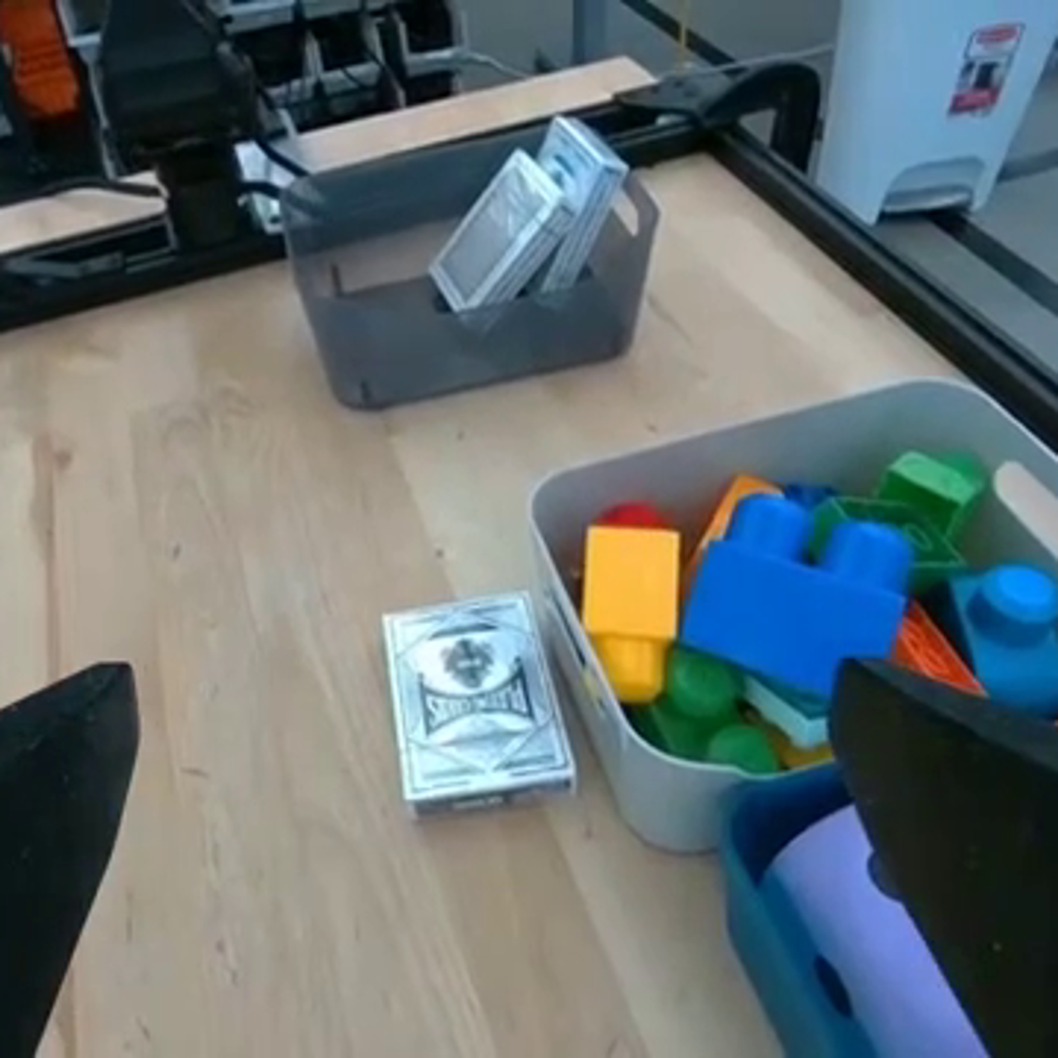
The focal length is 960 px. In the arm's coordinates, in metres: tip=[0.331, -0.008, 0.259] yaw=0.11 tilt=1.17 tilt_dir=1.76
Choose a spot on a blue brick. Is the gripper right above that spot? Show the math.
Blue brick: at (786, 615)
Where the gripper would land: below the picture
Gap right in the picture ≈ 0.092 m
Gap up in the picture ≈ 0.141 m
Picture right, in the arm's axes = (cos(yaw), sin(yaw)) = (cos(0.11), sin(0.11)) = (0.994, 0.110)
Picture up, in the arm's axes = (-sin(yaw), cos(yaw)) = (-0.110, 0.994)
Move = gap right × picture right + gap up × picture up = 0.092 × (0.994, 0.110) + 0.141 × (-0.110, 0.994) = (0.076, 0.150) m
Target = tip + move = (0.331, -0.008) + (0.076, 0.150) = (0.407, 0.142) m
Distance to move = √(0.076² + 0.150²) = 0.168 m
Lined up (within 0.02 m)? 0.168 ≥ 0.02, so no
